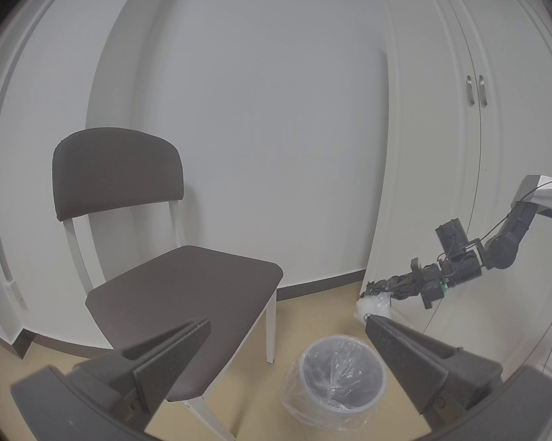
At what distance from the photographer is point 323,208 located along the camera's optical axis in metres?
0.878

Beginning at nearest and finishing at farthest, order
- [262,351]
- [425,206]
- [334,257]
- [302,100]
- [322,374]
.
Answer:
[322,374], [425,206], [262,351], [302,100], [334,257]

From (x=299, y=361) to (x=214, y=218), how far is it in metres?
0.606

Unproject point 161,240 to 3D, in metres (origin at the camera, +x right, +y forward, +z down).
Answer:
(-0.478, 0.653, 0.074)

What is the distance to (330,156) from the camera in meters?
0.818

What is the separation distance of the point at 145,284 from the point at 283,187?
633 millimetres

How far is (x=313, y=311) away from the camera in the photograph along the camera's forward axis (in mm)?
845

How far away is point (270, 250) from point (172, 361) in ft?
2.578

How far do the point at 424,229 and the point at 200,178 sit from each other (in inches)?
34.91

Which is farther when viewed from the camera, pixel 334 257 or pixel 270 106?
pixel 334 257

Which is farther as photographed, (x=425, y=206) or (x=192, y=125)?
(x=192, y=125)

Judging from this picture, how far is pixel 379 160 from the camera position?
921mm

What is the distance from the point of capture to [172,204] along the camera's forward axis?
540 mm

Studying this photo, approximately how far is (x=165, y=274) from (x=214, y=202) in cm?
38.6

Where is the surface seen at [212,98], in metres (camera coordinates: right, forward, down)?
(-0.252, 0.595, -0.486)

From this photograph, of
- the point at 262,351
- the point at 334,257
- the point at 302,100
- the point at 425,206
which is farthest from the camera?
the point at 334,257

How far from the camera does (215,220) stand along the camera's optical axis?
72.4 centimetres

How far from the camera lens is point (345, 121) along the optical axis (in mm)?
791

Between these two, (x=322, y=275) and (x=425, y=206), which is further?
(x=322, y=275)

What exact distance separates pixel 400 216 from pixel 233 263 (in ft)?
2.191

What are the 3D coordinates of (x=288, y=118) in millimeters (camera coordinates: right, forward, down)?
(51, 709, -451)

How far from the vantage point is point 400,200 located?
0.620 m

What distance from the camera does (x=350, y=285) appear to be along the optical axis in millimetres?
1075
